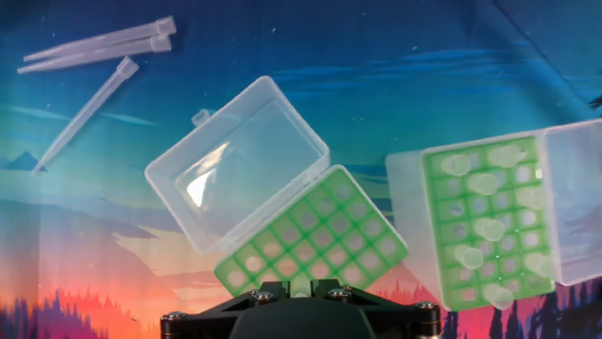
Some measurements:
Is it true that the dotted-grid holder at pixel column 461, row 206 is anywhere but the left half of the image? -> Yes
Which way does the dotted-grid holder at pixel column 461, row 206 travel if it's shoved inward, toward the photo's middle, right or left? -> Left
